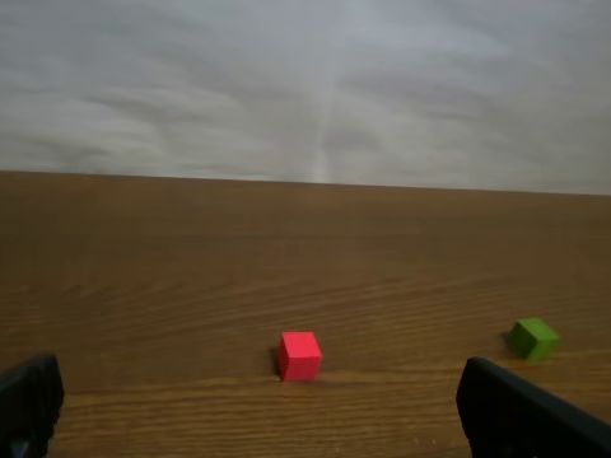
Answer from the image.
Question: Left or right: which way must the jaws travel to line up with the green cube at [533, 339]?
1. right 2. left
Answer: 1.

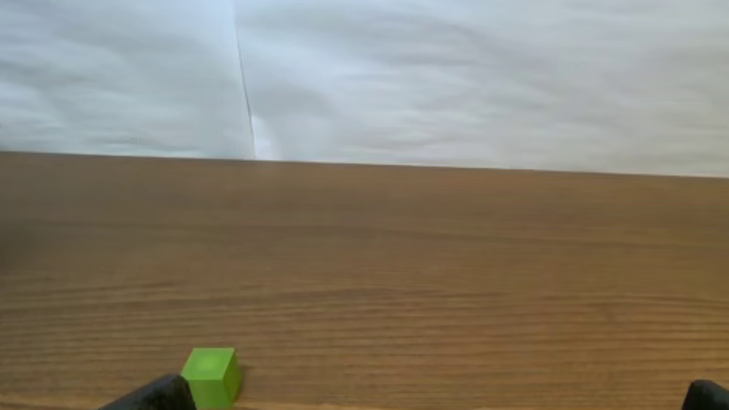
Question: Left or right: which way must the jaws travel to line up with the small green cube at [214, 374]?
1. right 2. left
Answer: 2.

